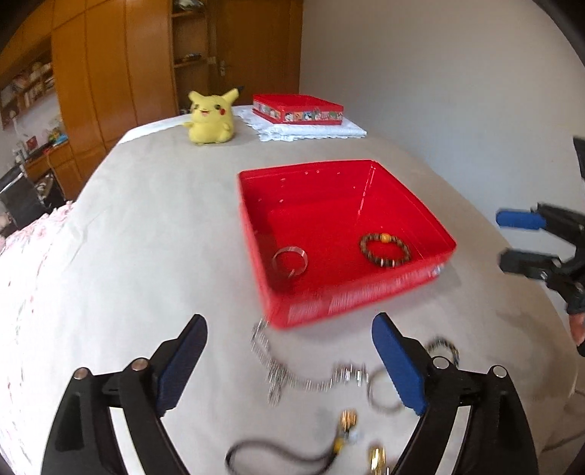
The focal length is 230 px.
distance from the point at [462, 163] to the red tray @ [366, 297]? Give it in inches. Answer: about 43.8 inches
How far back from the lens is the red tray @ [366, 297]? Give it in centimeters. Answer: about 23.2 centimeters
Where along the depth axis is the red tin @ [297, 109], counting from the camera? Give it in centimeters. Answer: about 61.6 centimeters
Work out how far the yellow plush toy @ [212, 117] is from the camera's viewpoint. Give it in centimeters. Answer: about 50.6 centimeters
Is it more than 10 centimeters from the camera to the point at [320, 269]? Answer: yes
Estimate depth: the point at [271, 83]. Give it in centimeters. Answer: about 222.5 centimeters
